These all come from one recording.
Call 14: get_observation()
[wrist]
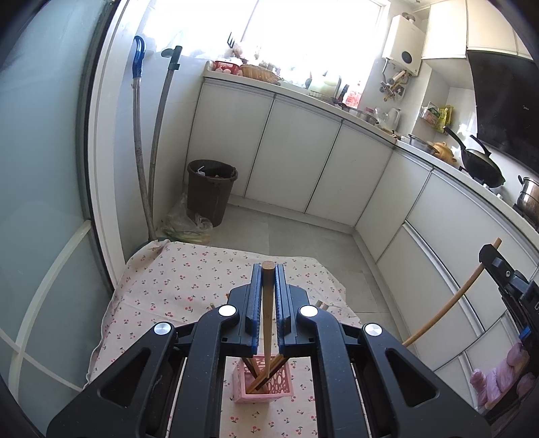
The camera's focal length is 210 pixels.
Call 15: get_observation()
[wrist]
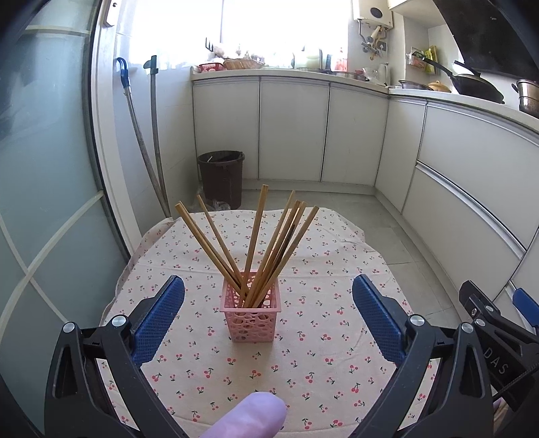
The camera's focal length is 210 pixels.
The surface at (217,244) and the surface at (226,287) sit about nine inches from each other.
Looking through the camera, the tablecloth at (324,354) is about eleven inches away.
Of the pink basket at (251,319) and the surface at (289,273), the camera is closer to the pink basket at (251,319).
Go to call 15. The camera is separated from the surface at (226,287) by eleven inches.
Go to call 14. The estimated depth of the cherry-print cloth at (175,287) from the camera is seventeen inches.
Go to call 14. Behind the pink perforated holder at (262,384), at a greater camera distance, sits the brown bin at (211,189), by twenty-six inches.
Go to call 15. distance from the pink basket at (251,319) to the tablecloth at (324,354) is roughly six inches
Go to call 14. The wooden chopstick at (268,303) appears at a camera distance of five inches.
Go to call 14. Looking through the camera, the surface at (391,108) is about fifty-four inches away.
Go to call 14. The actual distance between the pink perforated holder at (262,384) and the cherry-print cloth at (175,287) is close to twelve inches.
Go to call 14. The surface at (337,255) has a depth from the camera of forty-nine inches.
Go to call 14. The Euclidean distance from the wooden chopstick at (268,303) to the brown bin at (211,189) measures thirty-five inches.
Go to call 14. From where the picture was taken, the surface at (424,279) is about twenty-eight inches away.
